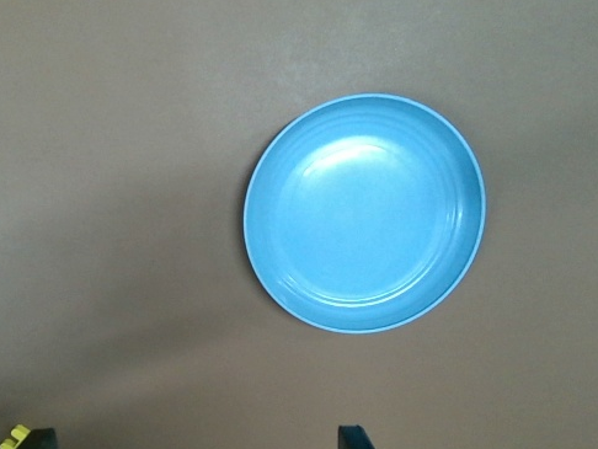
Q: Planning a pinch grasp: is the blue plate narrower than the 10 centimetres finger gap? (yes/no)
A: no
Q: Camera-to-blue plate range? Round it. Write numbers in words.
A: forty centimetres
